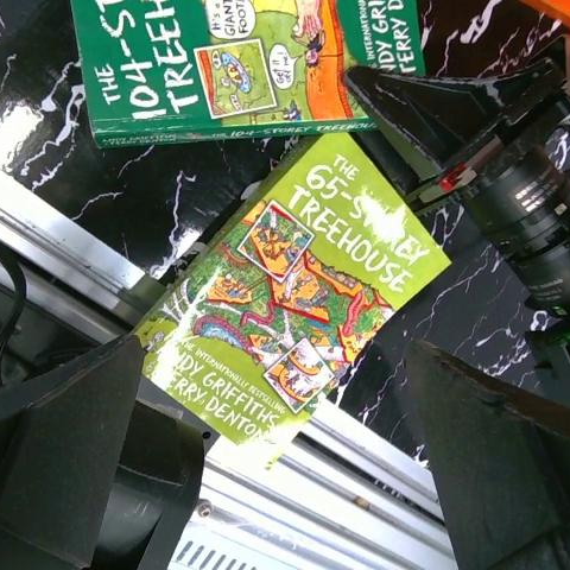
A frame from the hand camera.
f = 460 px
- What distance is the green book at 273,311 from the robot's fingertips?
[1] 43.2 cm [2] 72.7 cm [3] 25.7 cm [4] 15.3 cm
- [4]
